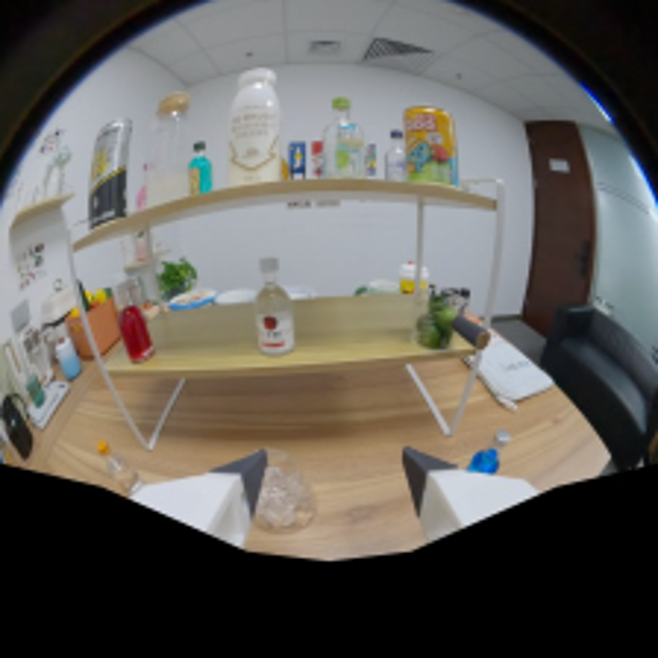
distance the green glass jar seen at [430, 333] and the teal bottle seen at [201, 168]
353 millimeters
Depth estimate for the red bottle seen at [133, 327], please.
235 millimeters
